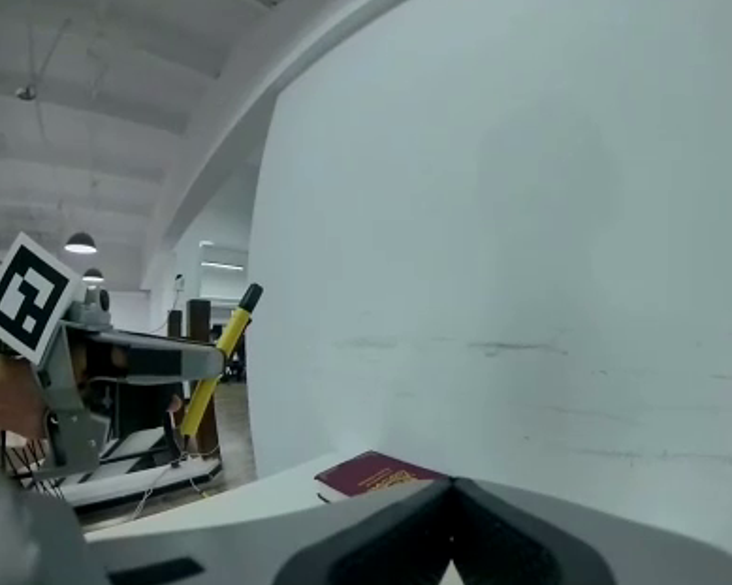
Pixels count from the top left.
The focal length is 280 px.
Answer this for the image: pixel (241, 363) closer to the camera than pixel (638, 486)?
no
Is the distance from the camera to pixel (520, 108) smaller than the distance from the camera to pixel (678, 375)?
no
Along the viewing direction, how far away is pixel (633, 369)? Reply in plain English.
Roughly 0.256 metres from the viewpoint.
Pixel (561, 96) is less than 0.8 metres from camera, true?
yes
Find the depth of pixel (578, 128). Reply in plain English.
0.354 metres from the camera.
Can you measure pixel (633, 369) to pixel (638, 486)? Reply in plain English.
Straight line: 0.176 metres.
